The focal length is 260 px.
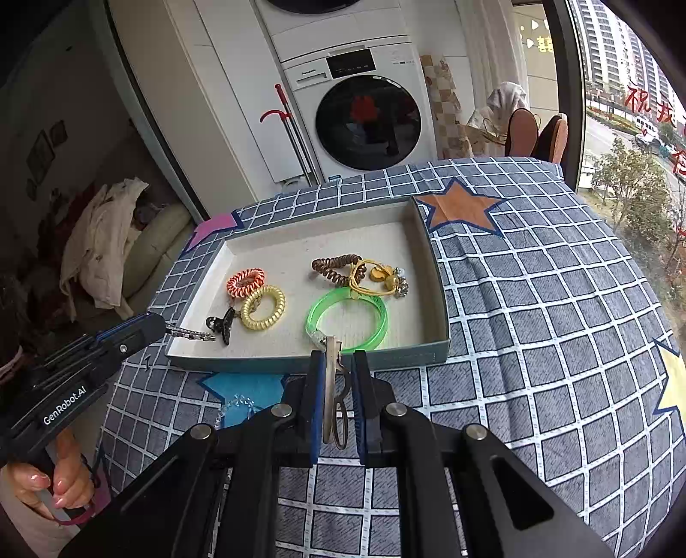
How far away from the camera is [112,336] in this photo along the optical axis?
0.122 metres

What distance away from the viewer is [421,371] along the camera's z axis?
200 mm

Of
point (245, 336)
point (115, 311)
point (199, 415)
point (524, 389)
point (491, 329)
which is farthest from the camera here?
point (115, 311)

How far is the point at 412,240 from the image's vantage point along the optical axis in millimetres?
304

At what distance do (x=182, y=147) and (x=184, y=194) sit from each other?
238 mm

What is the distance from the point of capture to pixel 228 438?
0.064 meters

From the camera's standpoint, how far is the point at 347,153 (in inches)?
45.64

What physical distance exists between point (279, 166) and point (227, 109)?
1.432ft

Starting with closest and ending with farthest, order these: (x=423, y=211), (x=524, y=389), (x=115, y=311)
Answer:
(x=524, y=389) → (x=423, y=211) → (x=115, y=311)

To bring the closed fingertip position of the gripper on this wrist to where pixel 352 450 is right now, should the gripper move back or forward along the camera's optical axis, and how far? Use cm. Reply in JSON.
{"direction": "forward", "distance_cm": 4.3}

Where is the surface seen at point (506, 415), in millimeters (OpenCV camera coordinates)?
(128, 91, 152)

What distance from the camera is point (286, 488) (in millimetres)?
162

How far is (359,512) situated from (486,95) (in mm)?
1294

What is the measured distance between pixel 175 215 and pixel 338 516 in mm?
1256

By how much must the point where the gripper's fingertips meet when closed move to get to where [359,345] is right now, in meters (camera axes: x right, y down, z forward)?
(0.019, 0.010, 0.100)

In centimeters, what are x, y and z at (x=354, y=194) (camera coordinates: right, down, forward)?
(3.1, -16.6, 42.2)

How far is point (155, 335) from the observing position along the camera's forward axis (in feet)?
0.497

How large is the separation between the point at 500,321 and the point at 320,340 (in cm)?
16.2

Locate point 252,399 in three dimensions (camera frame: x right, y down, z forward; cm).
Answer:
(-7.8, 10.0, 22.5)

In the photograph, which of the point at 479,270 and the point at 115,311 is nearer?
the point at 479,270

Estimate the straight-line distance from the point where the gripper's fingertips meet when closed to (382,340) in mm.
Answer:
106

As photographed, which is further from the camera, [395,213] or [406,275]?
[395,213]

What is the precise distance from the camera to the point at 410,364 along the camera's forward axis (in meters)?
0.200

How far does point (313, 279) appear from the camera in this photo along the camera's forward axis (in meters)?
0.305

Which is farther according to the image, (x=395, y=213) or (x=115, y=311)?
(x=115, y=311)

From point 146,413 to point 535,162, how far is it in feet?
2.475

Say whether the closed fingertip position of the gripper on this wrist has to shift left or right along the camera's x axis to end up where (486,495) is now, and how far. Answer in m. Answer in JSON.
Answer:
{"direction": "right", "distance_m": 0.033}
